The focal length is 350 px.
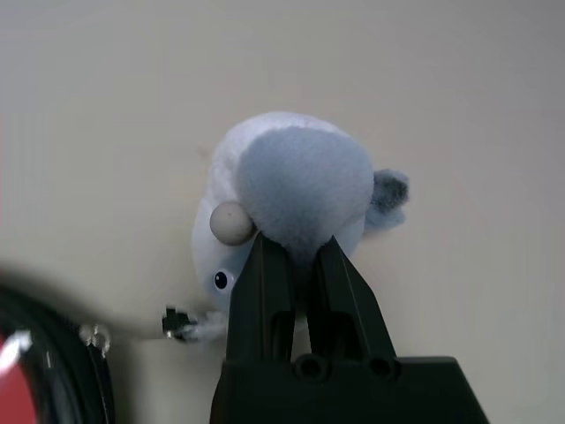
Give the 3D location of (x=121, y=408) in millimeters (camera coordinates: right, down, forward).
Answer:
(-71, 89, 156)

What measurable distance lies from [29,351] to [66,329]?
0.57 inches

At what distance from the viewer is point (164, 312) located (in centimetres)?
17.2

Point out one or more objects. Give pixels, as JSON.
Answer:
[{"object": "grey-white soft ball", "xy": [300, 177]}]

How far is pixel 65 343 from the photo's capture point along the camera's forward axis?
5.79 inches

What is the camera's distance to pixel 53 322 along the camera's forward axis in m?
0.150

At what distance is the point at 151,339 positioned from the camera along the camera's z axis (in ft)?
0.552

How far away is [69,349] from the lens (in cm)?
14.6

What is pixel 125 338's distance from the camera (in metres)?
0.166

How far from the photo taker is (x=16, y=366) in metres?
0.140

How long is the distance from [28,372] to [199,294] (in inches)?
2.97

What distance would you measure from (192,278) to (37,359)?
7.1cm

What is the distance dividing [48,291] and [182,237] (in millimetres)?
68

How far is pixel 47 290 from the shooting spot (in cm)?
16.6

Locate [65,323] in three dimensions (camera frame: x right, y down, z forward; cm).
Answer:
(-9.5, 5.0, 15.4)
